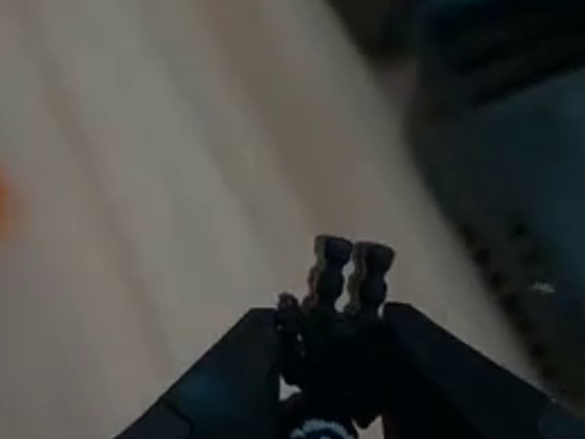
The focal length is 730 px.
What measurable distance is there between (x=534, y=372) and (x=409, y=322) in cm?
11.6

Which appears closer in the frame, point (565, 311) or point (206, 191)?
point (565, 311)

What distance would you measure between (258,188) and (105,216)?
0.044 meters

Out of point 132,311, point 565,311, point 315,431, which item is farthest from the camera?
point 132,311

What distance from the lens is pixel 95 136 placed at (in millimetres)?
209

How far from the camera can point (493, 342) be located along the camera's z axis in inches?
8.08

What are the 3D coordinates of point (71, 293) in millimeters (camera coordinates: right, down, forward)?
(-60, 20, 198)

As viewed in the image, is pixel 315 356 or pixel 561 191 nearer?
pixel 315 356

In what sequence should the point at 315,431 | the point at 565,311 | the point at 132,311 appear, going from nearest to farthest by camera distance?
the point at 315,431 < the point at 565,311 < the point at 132,311

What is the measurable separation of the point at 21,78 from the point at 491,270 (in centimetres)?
14.4

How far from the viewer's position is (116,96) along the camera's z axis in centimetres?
21.3

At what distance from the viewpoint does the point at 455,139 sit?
19.1 centimetres

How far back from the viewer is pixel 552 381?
7.67 inches

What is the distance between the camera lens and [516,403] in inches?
2.97

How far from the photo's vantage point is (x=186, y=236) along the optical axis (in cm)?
20.6

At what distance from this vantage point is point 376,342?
99 mm

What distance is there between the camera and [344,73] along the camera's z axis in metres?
0.230

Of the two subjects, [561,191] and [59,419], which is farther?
[561,191]

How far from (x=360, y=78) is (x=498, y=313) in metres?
0.082

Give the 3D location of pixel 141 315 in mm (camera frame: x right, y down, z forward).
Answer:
(-42, 26, 200)

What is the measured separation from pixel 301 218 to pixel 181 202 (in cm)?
3.5

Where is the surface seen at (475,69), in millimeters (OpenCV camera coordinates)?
(53, -43, 214)
